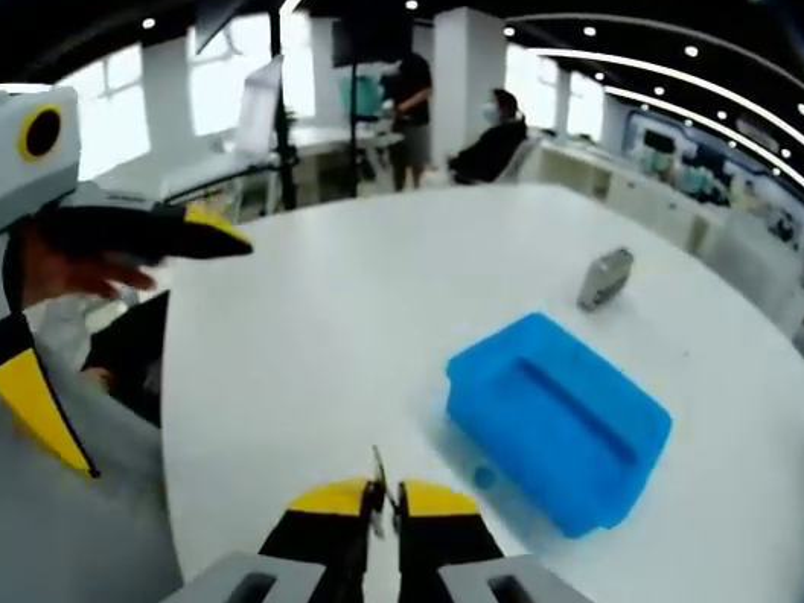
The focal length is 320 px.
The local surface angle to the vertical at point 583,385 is 9 deg.
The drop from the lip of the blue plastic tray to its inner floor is 2 in.
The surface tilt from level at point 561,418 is 3 deg.
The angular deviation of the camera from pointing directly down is 55 deg.
